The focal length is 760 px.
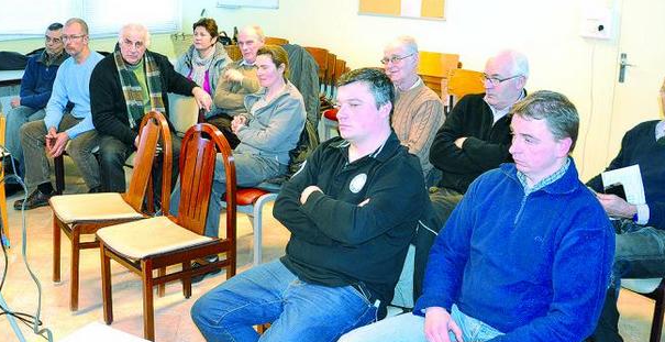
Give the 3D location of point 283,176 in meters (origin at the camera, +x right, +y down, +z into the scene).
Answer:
(-0.24, 0.03, 3.73)

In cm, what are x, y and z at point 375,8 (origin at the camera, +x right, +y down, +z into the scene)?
(32, -121, 569)

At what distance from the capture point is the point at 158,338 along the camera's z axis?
10.0 feet

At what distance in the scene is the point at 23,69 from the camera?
5746mm

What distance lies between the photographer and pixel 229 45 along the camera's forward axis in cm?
602

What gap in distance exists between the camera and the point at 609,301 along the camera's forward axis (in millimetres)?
2098

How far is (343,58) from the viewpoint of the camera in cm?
598

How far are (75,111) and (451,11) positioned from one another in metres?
2.59

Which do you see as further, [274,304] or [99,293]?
[99,293]

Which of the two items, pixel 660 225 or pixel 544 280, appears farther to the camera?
pixel 660 225

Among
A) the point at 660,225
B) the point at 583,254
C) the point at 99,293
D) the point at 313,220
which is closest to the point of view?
the point at 583,254

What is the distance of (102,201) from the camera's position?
135 inches

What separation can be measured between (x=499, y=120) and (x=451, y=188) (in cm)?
37

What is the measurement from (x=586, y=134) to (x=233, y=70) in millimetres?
2190

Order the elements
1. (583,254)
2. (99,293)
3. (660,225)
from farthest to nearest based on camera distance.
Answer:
(99,293) > (660,225) > (583,254)

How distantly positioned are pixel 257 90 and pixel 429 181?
4.50ft

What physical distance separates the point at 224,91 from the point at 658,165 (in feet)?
8.53

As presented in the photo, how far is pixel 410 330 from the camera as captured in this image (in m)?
2.10

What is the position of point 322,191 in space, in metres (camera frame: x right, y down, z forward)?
(-0.03, 0.07, 2.43)

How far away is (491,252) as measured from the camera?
80.7 inches

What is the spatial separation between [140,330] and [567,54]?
3036mm

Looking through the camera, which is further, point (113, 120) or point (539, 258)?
point (113, 120)

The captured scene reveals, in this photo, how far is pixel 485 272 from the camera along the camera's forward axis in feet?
6.76
